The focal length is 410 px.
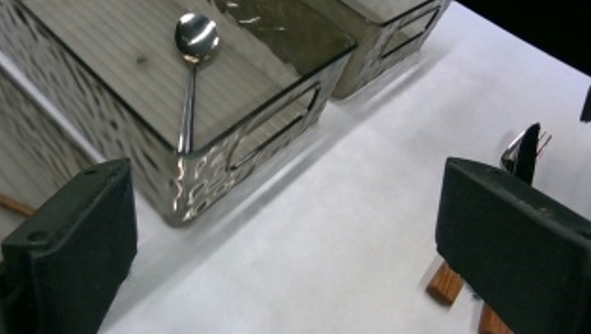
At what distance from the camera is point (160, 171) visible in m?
0.20

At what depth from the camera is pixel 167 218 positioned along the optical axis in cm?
23.6

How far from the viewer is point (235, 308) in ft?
0.73

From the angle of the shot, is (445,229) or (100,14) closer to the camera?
(445,229)

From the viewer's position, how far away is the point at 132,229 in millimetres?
92

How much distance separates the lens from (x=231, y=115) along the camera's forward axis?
30.1cm

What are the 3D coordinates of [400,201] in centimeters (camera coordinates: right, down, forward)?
(7.4, 2.5, 30.0)

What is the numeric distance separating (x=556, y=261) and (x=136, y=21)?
1.141ft

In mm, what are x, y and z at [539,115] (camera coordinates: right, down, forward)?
(231, -50, 411)

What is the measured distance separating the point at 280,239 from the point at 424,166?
0.14 metres

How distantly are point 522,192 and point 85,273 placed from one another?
0.08 meters

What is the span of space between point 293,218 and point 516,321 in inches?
7.46

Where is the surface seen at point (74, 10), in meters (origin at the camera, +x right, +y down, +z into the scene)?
(-0.188, -0.133, 0.323)

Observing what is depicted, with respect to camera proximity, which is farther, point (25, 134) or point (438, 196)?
point (438, 196)

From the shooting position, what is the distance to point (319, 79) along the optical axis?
254 millimetres

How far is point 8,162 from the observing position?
229mm

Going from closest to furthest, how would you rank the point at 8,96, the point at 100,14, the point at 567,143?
the point at 8,96 → the point at 100,14 → the point at 567,143

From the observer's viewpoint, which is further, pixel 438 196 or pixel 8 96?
pixel 438 196

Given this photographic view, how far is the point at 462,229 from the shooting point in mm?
95

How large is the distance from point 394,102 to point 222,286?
0.22 metres

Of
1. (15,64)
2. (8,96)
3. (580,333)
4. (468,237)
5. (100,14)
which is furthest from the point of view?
(100,14)

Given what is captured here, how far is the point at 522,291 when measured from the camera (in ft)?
0.26

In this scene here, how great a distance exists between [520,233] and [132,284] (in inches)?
7.61
